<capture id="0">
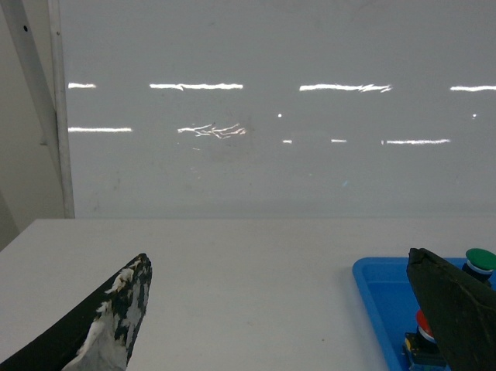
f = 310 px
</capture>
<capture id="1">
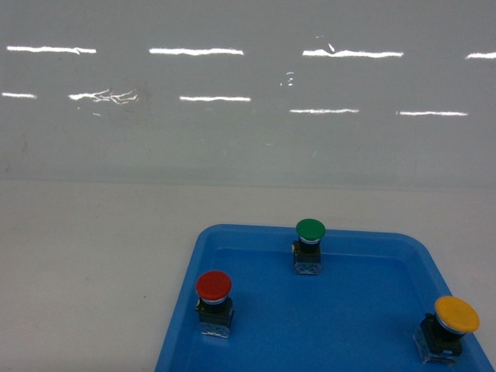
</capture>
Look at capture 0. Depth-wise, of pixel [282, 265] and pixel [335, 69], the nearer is pixel [282, 265].
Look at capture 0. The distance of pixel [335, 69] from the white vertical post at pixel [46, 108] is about 21.4 in.
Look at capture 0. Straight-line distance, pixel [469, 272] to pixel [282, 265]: 10.1 in.
